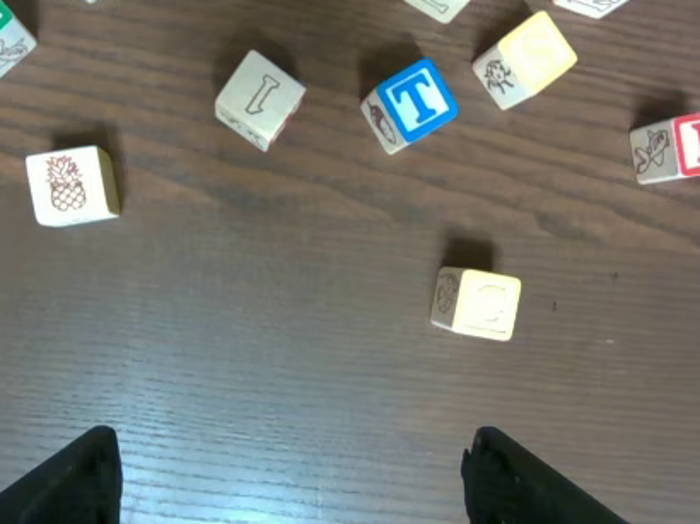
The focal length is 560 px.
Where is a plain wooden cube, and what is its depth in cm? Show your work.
Position in the image: (70, 173)
Endpoints: (67, 151), (79, 222)
Apparent size = √((79 − 67)² + (222 − 151)²) = 72 px
Actual size ≈ 3.1 cm
Depth = focal length × actual size ÷ apparent size = 560 × 3.1 ÷ 72 = 24.1 cm
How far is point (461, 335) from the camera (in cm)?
28.9
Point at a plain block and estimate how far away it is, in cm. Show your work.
Position in the image: (260, 96)
Endpoints: (230, 80), (286, 120)
Apparent size = √((286 − 230)² + (120 − 80)²) = 69 px
Actual size ≈ 3.0 cm
Depth = focal length × actual size ÷ apparent size = 560 × 3.0 ÷ 69 = 24.3 cm
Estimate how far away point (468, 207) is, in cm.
28.8
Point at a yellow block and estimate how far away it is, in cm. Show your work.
Position in the image: (536, 52)
Endpoints: (518, 28), (555, 77)
Apparent size = √((555 − 518)² + (77 − 28)²) = 61 px
Actual size ≈ 2.9 cm
Depth = focal length × actual size ÷ apparent size = 560 × 2.9 ÷ 61 = 26.6 cm
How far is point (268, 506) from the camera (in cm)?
28.0
